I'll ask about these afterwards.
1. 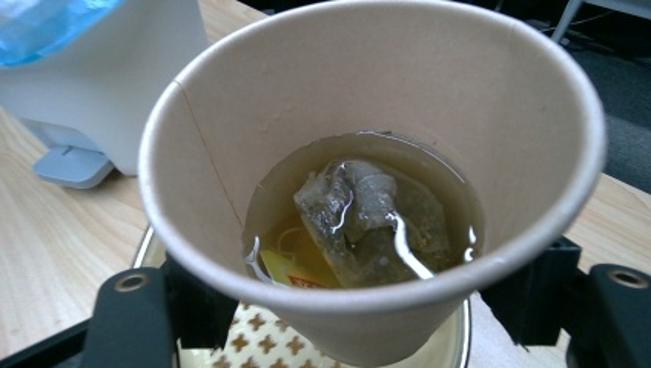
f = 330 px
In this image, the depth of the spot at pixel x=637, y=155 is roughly 121.5 cm.
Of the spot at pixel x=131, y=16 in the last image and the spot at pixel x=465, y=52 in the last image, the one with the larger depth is the spot at pixel x=131, y=16 in the last image.
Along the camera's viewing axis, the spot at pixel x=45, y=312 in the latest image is 26.1 cm out.
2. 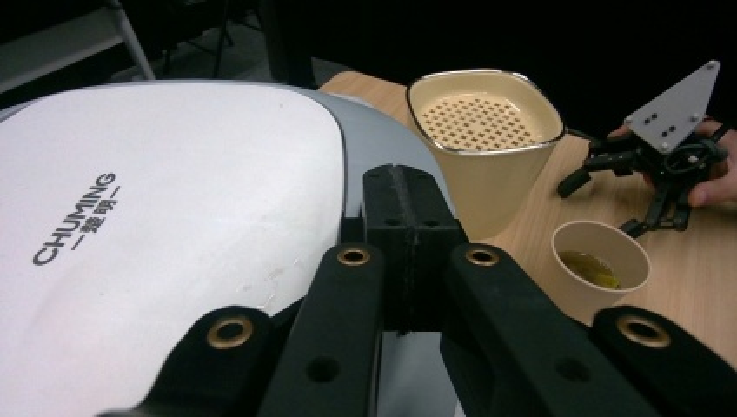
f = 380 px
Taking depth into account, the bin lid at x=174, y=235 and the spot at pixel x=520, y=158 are 29.7 cm apart.
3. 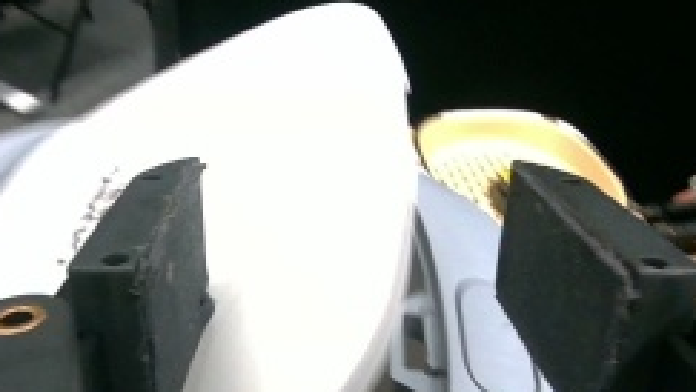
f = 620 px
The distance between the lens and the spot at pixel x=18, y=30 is 210.0 cm.
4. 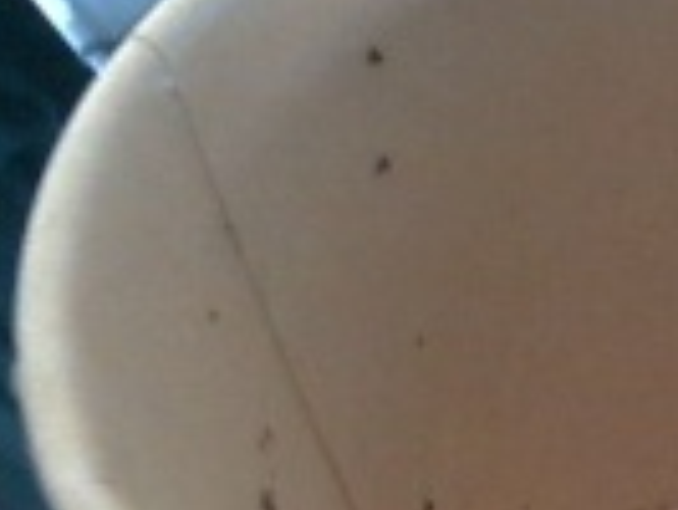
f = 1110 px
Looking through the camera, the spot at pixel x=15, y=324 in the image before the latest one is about 7.2 cm away.
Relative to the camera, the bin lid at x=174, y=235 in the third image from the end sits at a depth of 11.7 cm.
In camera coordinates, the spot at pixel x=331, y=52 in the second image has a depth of 138.1 cm.
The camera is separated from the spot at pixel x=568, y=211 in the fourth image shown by 10.9 cm.
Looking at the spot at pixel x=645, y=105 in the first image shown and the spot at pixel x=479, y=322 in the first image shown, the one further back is the spot at pixel x=645, y=105 in the first image shown.
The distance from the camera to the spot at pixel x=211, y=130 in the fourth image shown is 8.3 cm.
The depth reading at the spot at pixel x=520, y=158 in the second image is 33.4 cm.
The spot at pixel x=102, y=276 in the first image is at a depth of 27.8 cm.
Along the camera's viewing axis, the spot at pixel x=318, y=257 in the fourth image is 9.2 cm out.
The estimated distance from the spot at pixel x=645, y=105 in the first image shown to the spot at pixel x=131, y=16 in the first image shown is 186.8 cm.
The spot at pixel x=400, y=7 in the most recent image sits 9.0 cm from the camera.
